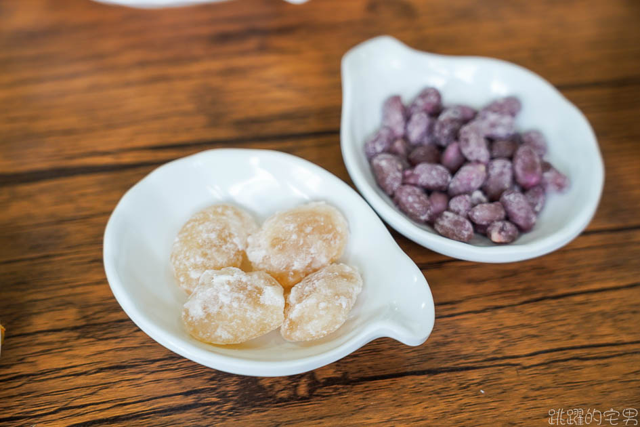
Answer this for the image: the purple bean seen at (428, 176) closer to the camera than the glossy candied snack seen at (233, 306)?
no
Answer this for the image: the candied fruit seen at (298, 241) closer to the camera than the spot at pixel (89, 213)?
yes
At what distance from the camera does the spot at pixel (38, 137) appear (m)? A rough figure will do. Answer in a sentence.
The distance between the lens and the spot at pixel (38, 137) is 0.31 m.
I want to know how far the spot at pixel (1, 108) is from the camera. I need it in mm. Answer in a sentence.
The spot at pixel (1, 108) appears at a camera distance of 324 mm.
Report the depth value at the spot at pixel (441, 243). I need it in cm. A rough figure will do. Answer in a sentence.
The spot at pixel (441, 243) has a depth from the camera of 25 cm.
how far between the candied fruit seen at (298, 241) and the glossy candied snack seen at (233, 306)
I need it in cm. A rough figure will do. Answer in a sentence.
In the real scene, the candied fruit seen at (298, 241) and the glossy candied snack seen at (233, 306) are separated by 3 cm, point to point.
